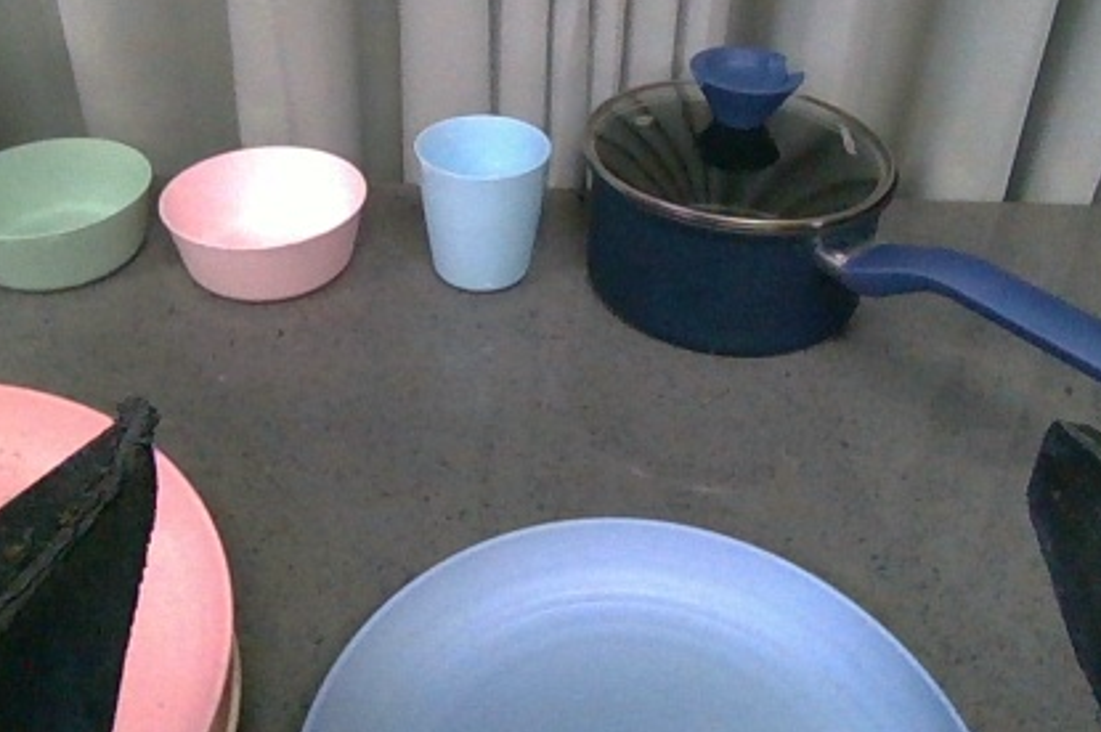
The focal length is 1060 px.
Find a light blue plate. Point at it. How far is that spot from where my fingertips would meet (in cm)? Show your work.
Where the fingertips would meet: at (582, 451), depth ≈ 10.0 cm
Light blue plate: at (584, 677), depth ≈ 38.5 cm
Forward = object depth − fingertip depth = 38.5 − 10.0 = 28.5 cm
Right of the fingertips ≈ 2.3 cm
Down from the fingertips ≈ 14.7 cm
Straight-line distance = √(forward² + right² + down²) = √(28.5² + 2.3² + 14.7²) = 32.2 cm
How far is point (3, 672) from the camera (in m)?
0.073
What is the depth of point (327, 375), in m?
0.538
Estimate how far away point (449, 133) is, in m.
0.613
